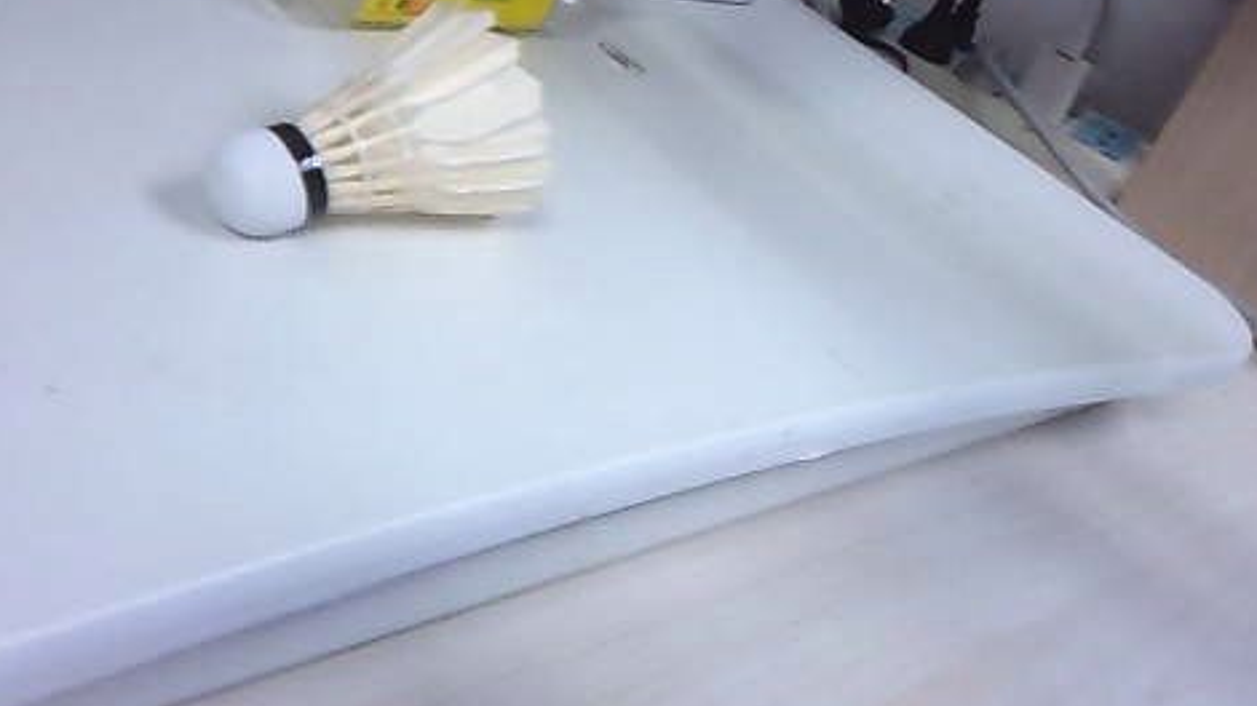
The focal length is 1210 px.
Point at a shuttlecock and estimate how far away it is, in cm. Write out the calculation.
Location: (437, 129)
Edges: (244, 132), (542, 102)
Size in the image = sqrt((542 - 244)^2 + (132 - 102)^2) = 300 px
True size: about 7.8 cm
Distance = focal length * true size / size in the image = 1210 * 7.8 / 300 = 31.5 cm
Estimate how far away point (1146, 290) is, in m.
0.519
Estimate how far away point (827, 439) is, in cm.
35.1
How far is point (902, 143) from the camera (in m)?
0.563
